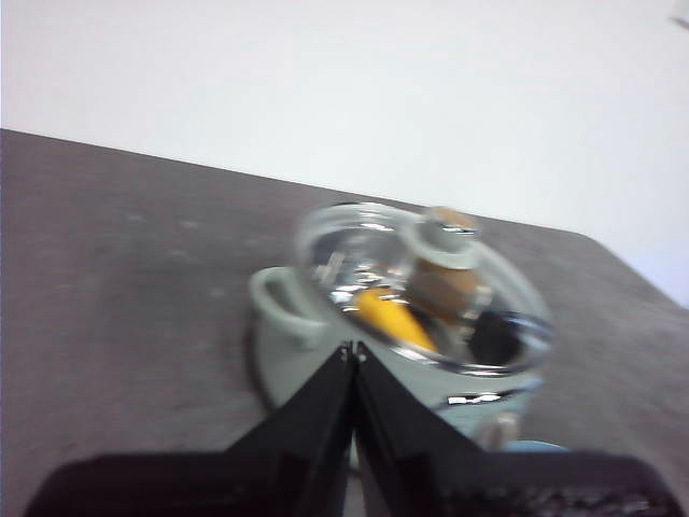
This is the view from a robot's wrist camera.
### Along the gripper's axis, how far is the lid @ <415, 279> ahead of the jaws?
11.8 in

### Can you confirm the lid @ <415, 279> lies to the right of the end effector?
yes

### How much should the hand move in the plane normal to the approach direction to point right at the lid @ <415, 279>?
right: 2.3 in, down: 4.1 in

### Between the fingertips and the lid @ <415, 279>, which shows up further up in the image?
the lid @ <415, 279>

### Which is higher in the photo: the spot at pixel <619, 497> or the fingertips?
the fingertips

